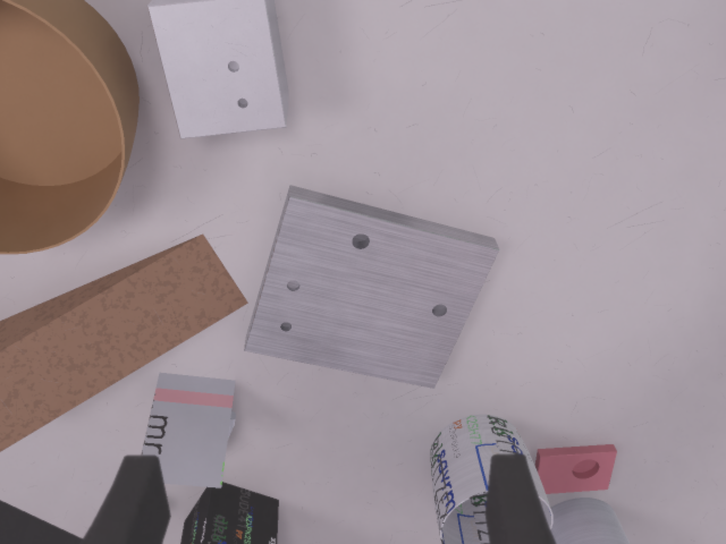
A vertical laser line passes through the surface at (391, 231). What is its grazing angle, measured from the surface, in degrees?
90 degrees
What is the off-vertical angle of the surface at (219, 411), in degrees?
14 degrees
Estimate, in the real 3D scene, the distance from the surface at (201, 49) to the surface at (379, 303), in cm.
19.6 cm
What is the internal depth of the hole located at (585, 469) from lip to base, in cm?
0.7 cm
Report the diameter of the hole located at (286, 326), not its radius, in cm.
0.7 cm
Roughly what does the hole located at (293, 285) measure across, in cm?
0.8 cm
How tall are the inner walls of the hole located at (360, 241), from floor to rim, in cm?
0.9 cm
